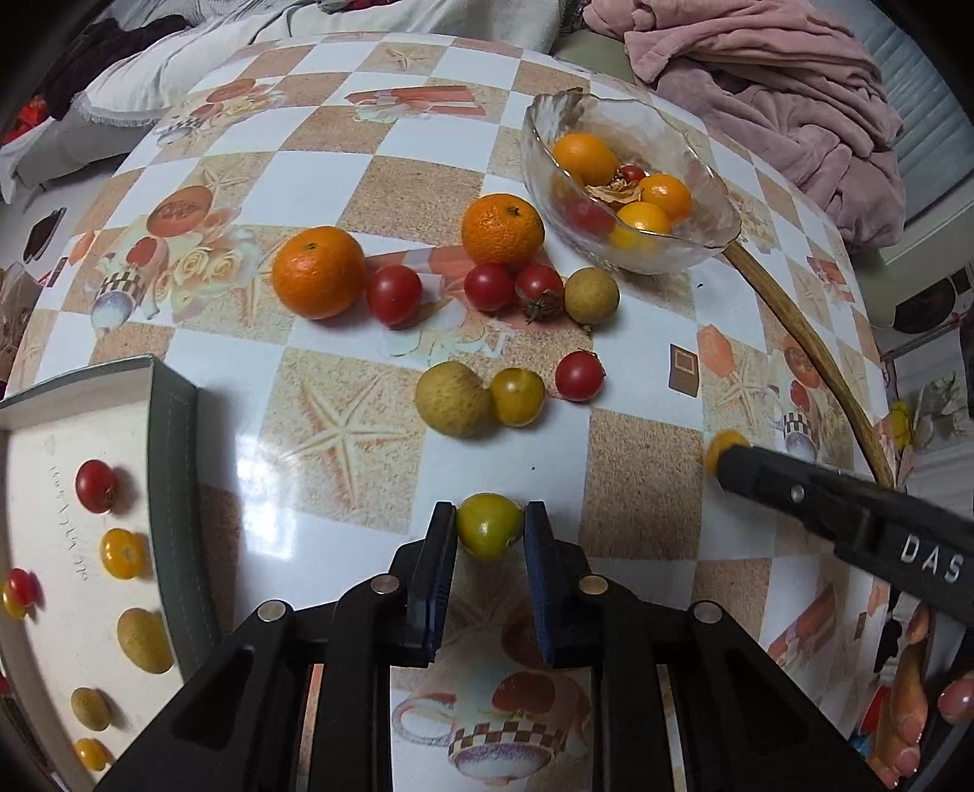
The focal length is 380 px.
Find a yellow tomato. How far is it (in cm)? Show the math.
Position in the image: (518, 396)
Edges: (513, 367), (524, 425)
Size in the image = √((524 - 513)² + (425 - 367)²) = 59 px
Real size ≈ 2.2 cm
Depth = focal length × real size / size in the image = 380 × 2.2 / 59 = 14.2 cm
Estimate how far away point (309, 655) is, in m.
0.064
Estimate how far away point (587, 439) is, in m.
0.154
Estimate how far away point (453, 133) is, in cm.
18.8
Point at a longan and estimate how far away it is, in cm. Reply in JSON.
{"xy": [452, 398], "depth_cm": 12.3}
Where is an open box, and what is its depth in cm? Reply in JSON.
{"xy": [171, 463], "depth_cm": 10.1}
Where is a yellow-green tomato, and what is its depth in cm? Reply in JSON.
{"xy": [489, 526], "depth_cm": 11.1}
